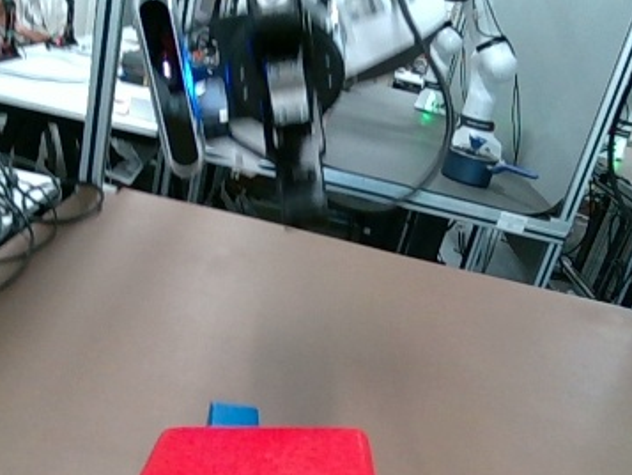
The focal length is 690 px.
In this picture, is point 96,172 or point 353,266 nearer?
point 353,266

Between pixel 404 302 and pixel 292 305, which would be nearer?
pixel 292 305

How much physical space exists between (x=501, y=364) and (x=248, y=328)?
0.397 metres

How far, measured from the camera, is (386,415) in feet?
2.751

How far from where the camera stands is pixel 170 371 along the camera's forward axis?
82.1cm

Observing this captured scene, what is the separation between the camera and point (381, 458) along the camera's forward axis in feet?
2.474

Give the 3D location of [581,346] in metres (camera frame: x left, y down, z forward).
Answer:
(-0.467, 0.193, 1.204)

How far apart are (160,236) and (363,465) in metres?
1.126

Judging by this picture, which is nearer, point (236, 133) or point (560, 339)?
point (236, 133)

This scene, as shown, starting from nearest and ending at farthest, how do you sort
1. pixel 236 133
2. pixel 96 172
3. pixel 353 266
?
pixel 236 133
pixel 353 266
pixel 96 172

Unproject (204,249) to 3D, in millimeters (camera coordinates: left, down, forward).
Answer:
(199, 22, 1223)

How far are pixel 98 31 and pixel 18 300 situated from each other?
0.678 meters

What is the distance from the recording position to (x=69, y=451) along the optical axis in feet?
2.113

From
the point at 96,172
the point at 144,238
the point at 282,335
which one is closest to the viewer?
the point at 282,335

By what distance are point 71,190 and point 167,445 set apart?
130.8cm

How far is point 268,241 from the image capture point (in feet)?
4.391

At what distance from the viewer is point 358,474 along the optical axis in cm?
13.6

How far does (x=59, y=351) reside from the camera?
0.802 metres

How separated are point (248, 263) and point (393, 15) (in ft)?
2.471

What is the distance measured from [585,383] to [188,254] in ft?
2.238

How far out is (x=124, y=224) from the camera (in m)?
1.245

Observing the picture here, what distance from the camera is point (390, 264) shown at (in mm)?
1382

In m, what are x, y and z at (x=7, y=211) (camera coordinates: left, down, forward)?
(0.526, -0.043, 1.162)
